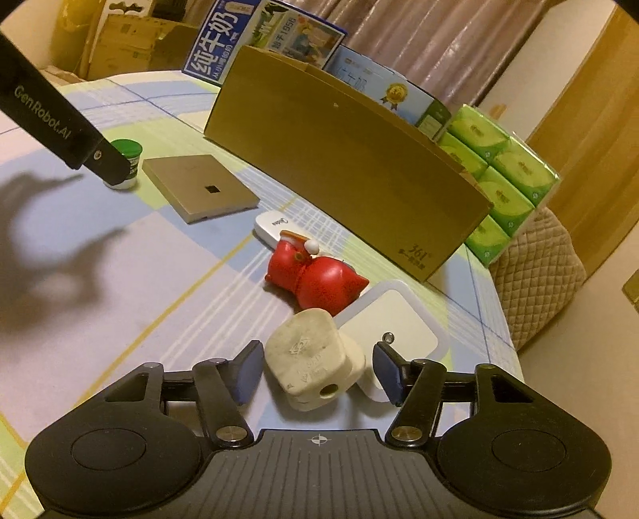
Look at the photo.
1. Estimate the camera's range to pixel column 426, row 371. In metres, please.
0.089 metres.
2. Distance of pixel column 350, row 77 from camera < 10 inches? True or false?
False.
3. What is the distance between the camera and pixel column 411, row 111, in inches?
18.6 inches.
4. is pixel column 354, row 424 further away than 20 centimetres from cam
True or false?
False.
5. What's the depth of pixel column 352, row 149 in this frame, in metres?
0.286 metres.
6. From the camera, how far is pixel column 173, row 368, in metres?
0.134 metres.
